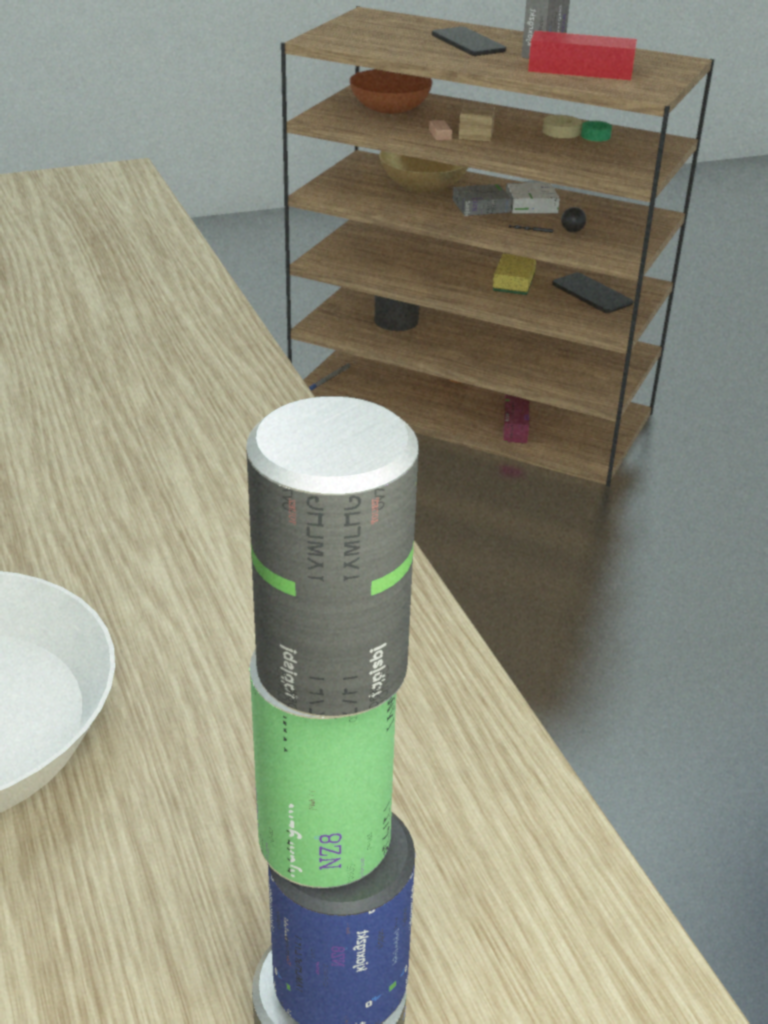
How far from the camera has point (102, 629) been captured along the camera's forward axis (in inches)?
35.55

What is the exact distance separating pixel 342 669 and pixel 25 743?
0.439 m

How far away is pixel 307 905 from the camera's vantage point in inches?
23.58

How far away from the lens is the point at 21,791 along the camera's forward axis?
0.808m

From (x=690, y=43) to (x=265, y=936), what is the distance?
3.179 m

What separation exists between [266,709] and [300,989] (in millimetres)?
187

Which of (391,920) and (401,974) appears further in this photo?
(401,974)

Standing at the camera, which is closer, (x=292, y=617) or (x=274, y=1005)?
(x=292, y=617)

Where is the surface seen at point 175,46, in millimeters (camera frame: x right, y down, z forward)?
(-490, -1095, 2941)

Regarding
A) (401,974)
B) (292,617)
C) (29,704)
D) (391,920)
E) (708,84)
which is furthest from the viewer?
(708,84)

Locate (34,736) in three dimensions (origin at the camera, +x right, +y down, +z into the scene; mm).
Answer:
(-244, 156, 871)

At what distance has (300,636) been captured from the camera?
49.8 cm

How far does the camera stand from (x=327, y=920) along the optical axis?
0.599m

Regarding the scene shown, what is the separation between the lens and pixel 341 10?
3.024 meters

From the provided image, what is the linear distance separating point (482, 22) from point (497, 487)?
151.1 cm

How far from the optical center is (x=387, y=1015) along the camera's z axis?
662 millimetres

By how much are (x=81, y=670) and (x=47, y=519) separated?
214 mm

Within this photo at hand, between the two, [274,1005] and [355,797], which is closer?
[355,797]

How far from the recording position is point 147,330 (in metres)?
1.374

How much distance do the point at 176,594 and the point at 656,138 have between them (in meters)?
1.469

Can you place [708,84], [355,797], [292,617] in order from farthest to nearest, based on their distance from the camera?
1. [708,84]
2. [355,797]
3. [292,617]

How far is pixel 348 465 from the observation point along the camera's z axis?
46.2 centimetres

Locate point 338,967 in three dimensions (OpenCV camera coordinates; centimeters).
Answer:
(-2.3, 22.6, 62.0)
